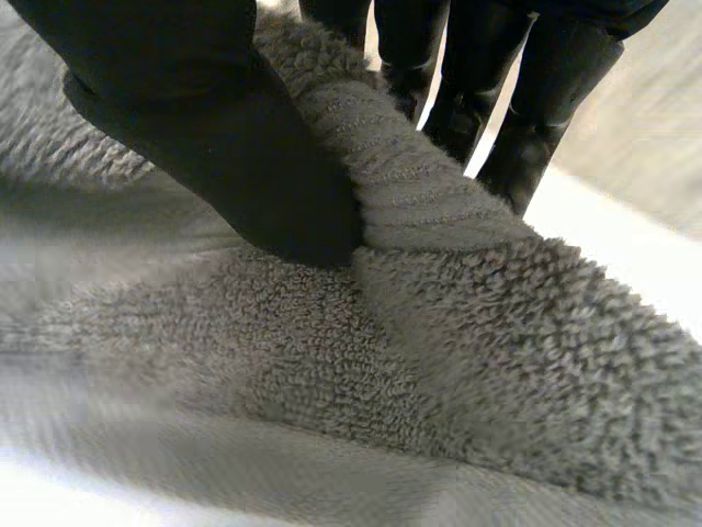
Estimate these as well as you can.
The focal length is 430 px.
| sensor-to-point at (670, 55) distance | 51 cm |
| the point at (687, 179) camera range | 53 cm |
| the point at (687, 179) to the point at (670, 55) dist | 15 cm |
